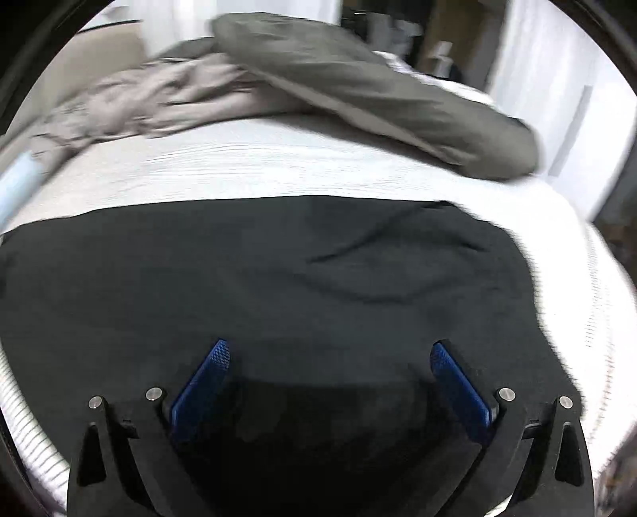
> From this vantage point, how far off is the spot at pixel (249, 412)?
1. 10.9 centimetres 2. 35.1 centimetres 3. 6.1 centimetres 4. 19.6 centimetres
1.
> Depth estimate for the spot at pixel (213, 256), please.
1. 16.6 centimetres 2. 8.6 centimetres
1.
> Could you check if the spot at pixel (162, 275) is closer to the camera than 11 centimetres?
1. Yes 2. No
2.
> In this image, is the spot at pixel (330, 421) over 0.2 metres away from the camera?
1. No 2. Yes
1.
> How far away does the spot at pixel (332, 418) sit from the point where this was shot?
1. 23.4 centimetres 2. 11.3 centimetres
2.
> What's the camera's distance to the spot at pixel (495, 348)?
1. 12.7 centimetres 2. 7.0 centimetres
1.
